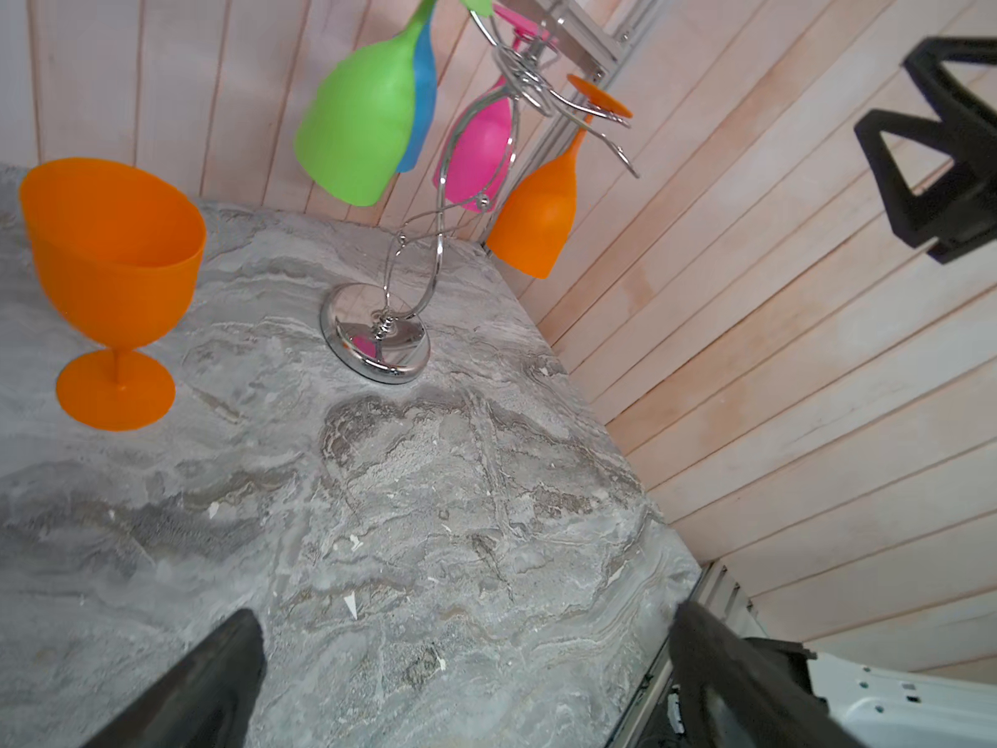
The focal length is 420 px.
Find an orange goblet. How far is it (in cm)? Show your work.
Location: (116, 230)
Endpoints: (102, 160), (151, 422)
Size in the image = sqrt((151 - 102)**2 + (422 - 160)**2) = 267 px
Physical size ~ 18.5 cm
Distance = focal length * physical size / size in the image = 420 * 18.5 / 267 = 29.1 cm
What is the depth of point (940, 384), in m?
0.538
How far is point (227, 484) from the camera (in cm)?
35.0
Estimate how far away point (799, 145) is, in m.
0.597
